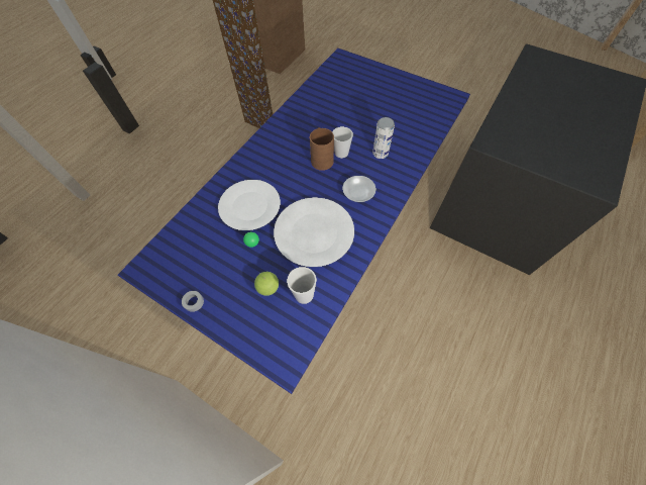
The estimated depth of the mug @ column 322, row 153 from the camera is 1062 millimetres.
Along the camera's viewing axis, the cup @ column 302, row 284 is 917 millimetres out.
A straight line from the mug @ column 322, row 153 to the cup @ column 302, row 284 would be 419 millimetres long.
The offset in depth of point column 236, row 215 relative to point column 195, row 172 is -1175 millimetres.
